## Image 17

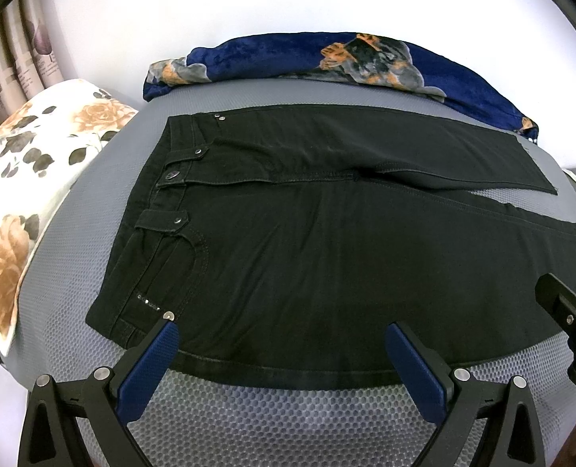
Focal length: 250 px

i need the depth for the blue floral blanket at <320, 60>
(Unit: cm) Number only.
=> 41.1
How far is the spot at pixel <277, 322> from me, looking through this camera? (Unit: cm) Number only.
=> 17.4
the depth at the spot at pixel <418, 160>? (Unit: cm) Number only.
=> 29.1
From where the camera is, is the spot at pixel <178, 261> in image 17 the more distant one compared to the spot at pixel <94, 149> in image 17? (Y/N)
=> N
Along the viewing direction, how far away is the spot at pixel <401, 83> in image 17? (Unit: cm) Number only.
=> 40.5
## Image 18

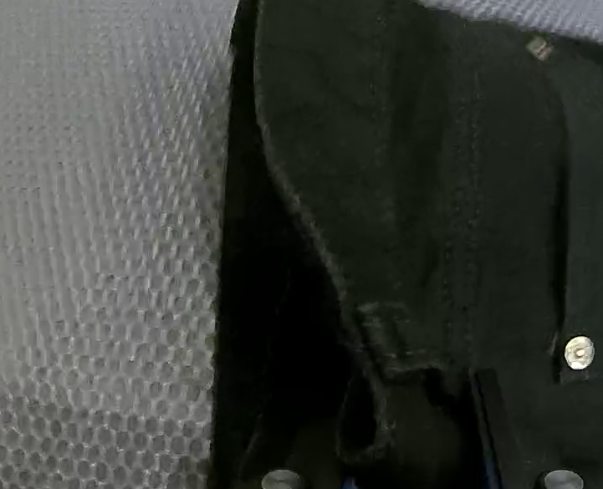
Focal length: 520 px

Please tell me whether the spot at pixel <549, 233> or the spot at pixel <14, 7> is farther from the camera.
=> spot at pixel <14, 7>
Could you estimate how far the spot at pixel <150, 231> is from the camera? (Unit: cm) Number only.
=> 18.3
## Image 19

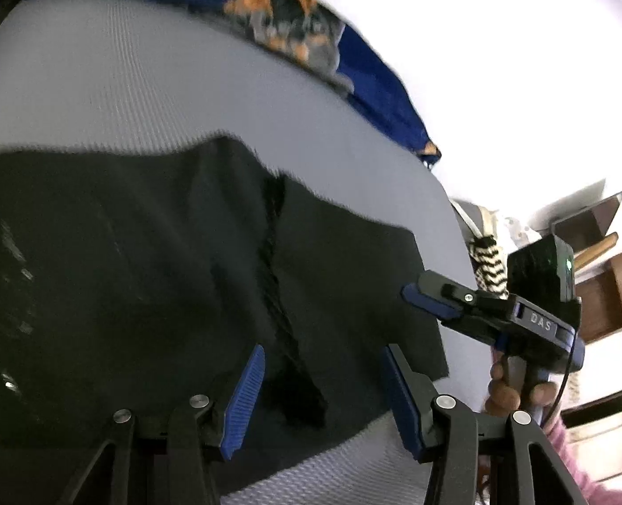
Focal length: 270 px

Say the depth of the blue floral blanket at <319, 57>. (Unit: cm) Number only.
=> 38.2
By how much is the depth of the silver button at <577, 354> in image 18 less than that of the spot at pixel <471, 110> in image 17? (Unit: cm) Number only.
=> 23.7
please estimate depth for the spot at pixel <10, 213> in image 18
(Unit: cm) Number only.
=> 18.0
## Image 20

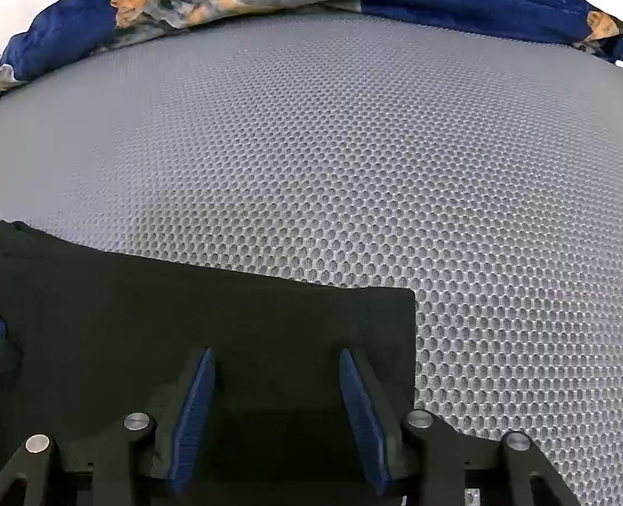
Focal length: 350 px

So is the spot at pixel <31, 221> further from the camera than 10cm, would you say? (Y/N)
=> Y
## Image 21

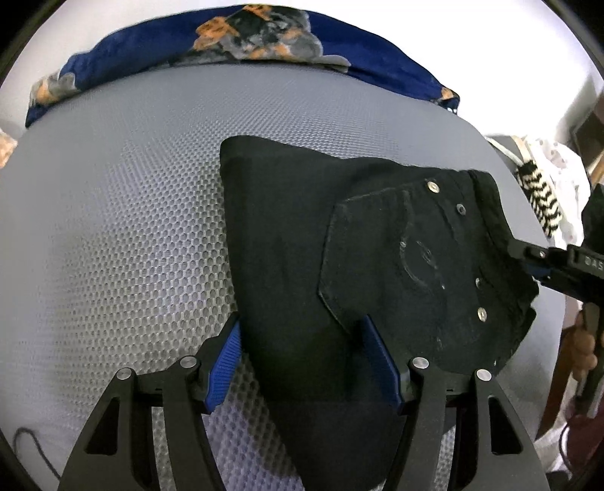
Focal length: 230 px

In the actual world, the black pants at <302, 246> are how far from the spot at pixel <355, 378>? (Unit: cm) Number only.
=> 8.0
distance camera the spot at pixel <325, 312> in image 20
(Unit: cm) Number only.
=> 13.6
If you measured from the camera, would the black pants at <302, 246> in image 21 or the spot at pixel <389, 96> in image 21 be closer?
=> black pants at <302, 246> in image 21
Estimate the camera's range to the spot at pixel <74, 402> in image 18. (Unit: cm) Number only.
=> 16.1
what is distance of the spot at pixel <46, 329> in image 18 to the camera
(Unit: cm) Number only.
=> 16.8
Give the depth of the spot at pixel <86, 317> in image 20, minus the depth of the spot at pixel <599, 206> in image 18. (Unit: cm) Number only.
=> -3.4
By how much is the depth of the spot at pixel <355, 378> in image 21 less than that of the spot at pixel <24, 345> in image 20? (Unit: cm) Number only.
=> 2.9
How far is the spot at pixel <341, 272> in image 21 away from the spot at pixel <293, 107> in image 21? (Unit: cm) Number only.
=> 23.8
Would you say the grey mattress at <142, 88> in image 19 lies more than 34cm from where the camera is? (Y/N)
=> N
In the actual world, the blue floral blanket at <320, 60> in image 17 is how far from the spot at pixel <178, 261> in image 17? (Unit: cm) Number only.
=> 46.4
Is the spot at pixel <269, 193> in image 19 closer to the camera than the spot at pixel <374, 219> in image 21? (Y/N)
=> N
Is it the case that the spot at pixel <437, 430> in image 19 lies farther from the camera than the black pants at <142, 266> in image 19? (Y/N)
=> N
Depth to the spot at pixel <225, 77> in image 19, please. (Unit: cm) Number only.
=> 28.3
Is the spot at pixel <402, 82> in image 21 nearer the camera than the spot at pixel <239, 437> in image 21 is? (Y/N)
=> N
